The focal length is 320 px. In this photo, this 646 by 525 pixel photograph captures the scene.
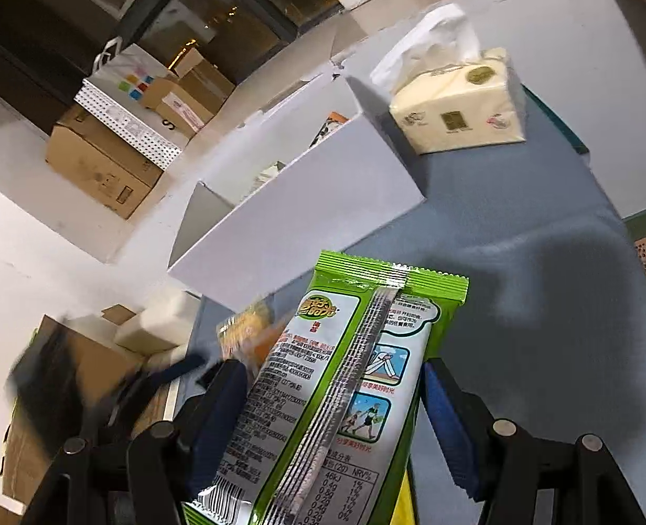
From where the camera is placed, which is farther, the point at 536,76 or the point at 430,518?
the point at 536,76

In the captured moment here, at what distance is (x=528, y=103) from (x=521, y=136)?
83mm

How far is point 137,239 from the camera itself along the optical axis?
75.6 centimetres

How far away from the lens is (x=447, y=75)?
0.27 m

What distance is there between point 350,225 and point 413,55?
0.19 metres

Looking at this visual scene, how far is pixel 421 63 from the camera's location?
0.27 m

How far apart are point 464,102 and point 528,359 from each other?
0.23 metres

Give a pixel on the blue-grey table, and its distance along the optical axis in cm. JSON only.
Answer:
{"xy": [518, 233], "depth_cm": 23.0}

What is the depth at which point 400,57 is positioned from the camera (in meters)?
0.27

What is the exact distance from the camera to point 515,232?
232mm

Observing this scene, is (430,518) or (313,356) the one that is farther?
(430,518)

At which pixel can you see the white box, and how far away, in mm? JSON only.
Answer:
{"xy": [305, 213], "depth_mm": 313}

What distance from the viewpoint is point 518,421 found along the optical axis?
0.16m

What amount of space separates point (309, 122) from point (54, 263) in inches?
43.28

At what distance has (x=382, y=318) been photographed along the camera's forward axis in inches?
5.10

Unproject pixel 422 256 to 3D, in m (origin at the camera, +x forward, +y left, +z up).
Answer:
(0.283, -0.090, 0.006)

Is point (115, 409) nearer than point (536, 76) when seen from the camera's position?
Yes

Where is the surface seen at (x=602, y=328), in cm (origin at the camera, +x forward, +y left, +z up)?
(15.0, -18.5, -4.0)

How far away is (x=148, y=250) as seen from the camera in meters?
0.79
